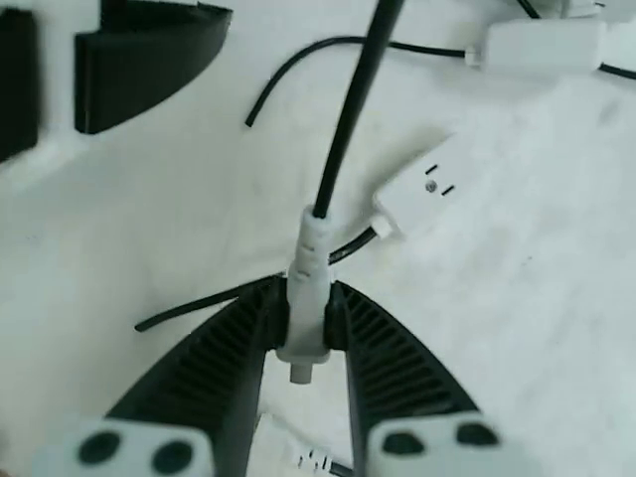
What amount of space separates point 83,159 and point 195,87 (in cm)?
7.3

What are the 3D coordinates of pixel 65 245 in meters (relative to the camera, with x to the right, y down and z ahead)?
(-0.132, 0.007, 0.242)

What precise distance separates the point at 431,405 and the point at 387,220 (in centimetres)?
13.5

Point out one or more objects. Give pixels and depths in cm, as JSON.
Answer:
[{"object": "white two-prong plug", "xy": [309, 249], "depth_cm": 11.6}, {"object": "outlet socket", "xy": [432, 189], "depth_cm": 21.1}]

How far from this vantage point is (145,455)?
70 millimetres

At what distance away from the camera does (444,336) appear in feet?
0.721

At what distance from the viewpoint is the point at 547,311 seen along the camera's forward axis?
8.54 inches

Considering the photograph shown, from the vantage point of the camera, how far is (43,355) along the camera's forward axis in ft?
0.768

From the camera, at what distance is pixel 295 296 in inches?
4.84

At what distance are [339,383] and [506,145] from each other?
0.474 feet

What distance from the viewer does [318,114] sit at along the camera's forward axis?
244mm

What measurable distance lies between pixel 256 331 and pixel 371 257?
0.125 m

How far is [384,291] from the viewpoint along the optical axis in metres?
0.225

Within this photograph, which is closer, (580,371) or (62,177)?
(580,371)

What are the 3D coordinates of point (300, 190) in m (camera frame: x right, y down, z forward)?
(-0.006, -0.022, 0.238)

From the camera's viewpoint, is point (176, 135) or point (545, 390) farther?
point (176, 135)

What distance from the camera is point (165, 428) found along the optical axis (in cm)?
7.6
